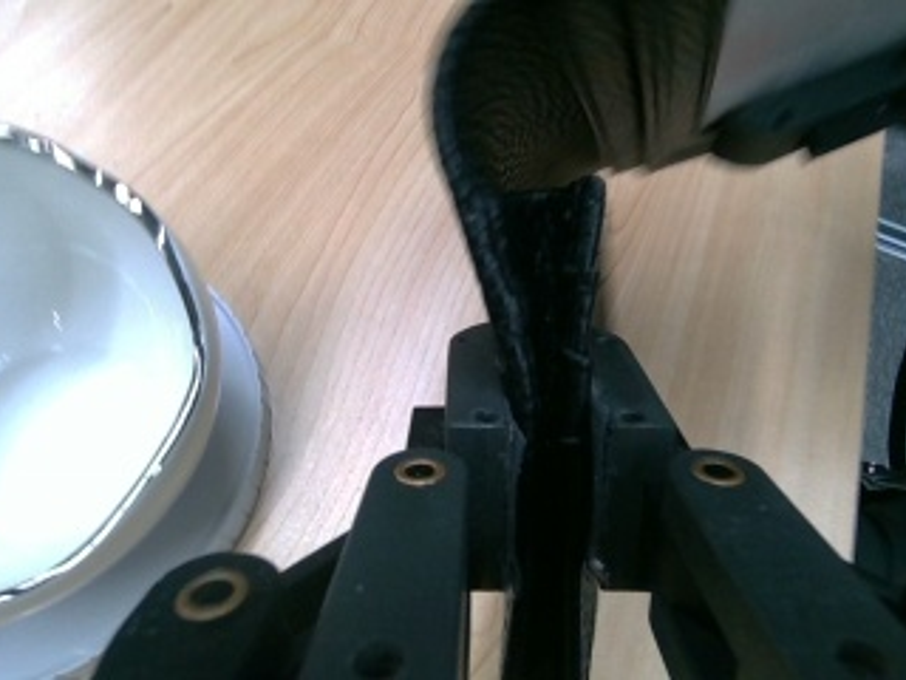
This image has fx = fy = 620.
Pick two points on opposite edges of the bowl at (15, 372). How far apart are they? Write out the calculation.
True size ≈ 12.4 cm
Edges: (45, 140), (45, 604)
Size in pixels = 604 − 140 = 464 px
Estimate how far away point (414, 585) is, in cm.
5.6
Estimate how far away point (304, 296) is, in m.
0.270
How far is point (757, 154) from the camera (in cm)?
13.3
